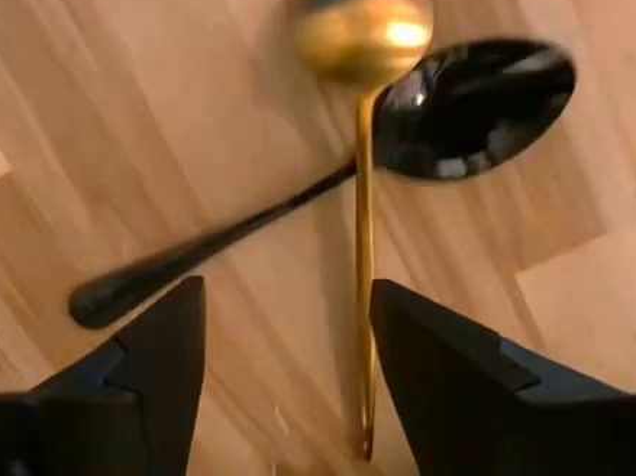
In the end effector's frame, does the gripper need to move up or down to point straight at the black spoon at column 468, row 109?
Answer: up
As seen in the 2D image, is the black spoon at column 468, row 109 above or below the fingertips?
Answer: above
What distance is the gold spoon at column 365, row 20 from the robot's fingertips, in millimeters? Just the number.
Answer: 78
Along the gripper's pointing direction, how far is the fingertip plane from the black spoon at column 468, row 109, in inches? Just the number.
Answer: 1.8
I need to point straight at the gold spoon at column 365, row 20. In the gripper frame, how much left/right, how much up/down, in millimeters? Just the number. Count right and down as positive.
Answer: 20, -61
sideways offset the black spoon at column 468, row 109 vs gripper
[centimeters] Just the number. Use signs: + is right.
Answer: 5.3
